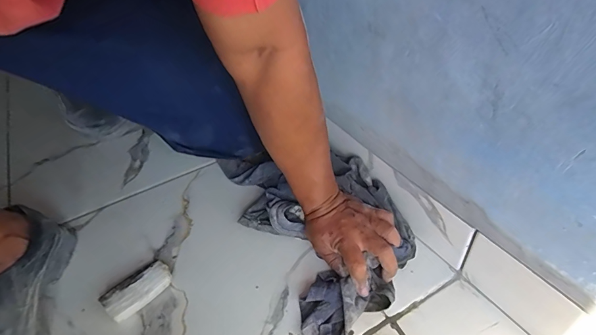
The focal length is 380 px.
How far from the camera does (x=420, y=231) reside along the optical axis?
1.656 ft

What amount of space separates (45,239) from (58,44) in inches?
9.78

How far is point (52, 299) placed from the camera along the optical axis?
52.2 centimetres

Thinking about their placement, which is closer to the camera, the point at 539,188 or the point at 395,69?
the point at 539,188

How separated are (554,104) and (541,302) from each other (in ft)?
0.738

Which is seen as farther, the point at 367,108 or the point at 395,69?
the point at 367,108

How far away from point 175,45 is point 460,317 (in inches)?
18.81

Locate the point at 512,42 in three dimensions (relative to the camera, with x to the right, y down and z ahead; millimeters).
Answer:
(170, -98, 286)

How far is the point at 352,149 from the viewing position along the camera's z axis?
1.868ft

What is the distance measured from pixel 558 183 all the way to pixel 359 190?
0.275 metres

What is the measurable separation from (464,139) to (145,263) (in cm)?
44.8

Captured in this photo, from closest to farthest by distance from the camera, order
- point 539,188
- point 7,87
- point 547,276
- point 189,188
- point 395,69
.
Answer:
point 539,188 < point 547,276 < point 395,69 < point 189,188 < point 7,87

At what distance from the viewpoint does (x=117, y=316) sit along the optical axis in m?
0.474

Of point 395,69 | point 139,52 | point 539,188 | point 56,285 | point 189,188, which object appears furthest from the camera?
point 189,188

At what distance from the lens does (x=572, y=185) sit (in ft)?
0.951

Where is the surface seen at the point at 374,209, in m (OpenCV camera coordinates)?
(0.107, 0.058, 0.509)

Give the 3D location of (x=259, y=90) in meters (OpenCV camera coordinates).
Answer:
(-0.037, -0.076, 0.384)

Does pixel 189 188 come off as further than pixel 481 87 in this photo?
Yes

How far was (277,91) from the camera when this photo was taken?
1.246 feet

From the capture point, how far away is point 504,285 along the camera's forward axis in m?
0.414

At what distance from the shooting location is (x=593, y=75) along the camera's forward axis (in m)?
0.245

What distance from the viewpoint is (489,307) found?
0.440 meters

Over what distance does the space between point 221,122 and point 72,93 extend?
185 millimetres
